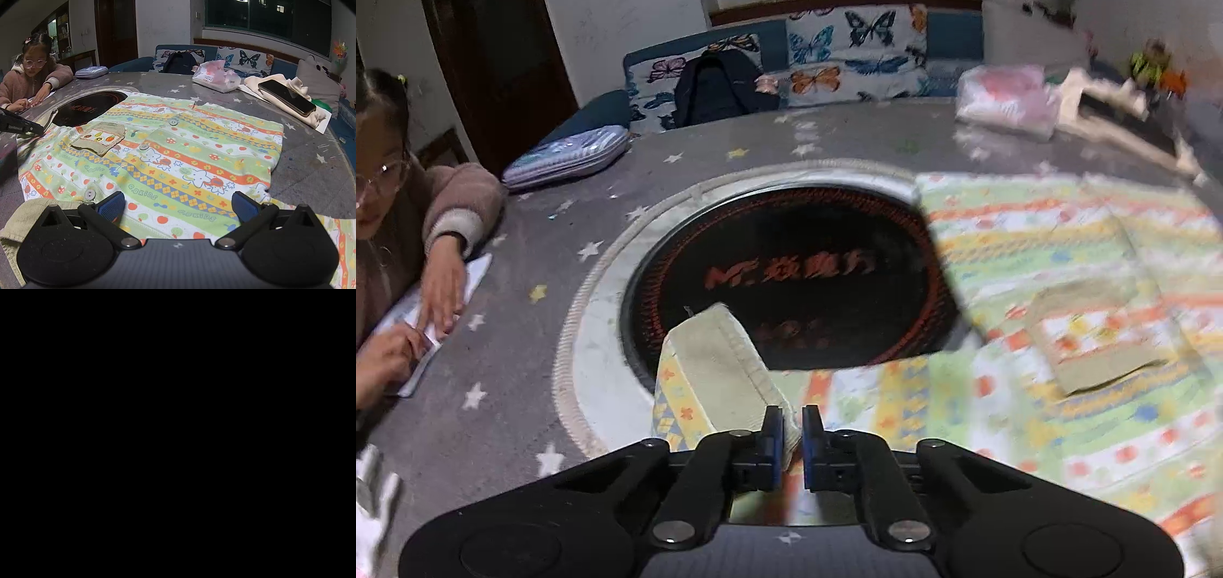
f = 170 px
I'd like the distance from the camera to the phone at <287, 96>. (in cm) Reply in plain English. That's 33.1 cm.
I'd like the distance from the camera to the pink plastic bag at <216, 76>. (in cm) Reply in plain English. That's 38.5 cm.
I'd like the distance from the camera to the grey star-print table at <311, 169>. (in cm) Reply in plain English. That's 18.1 cm.
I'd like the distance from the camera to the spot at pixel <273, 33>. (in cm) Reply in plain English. That's 160.4 cm.
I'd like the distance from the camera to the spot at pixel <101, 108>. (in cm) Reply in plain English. That's 34.1 cm.
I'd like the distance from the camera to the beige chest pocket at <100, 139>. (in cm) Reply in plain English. That's 22.6 cm.
